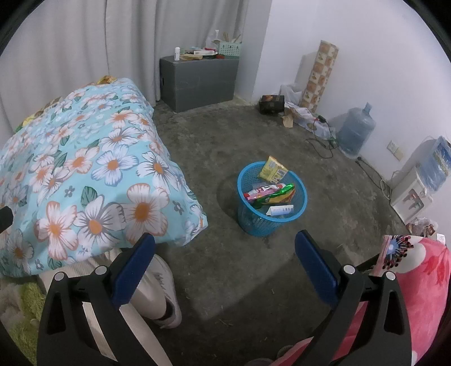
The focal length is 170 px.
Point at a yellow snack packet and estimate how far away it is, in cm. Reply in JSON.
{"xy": [272, 169], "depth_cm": 62.7}
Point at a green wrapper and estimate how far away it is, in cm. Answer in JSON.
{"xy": [278, 193], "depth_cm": 49.8}
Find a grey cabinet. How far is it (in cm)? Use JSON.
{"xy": [197, 79], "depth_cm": 107.1}
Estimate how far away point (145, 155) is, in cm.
21.4
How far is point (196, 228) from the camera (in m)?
0.250
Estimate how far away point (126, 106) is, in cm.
29.4
